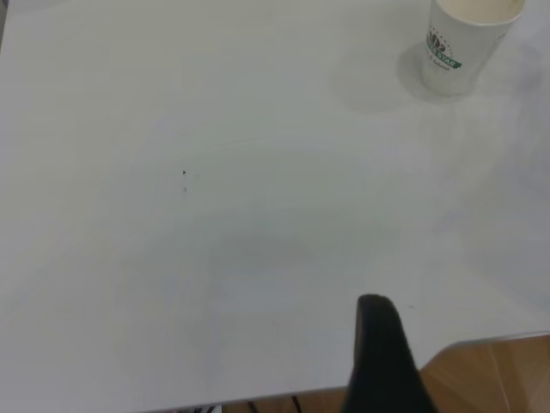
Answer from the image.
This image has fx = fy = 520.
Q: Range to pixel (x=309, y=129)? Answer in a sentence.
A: The camera sees pixel (x=309, y=129) at a depth of 567 mm.
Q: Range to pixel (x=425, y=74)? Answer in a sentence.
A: The camera sees pixel (x=425, y=74) at a depth of 578 mm.
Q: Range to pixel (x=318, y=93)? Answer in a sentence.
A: The camera sees pixel (x=318, y=93) at a depth of 587 mm.
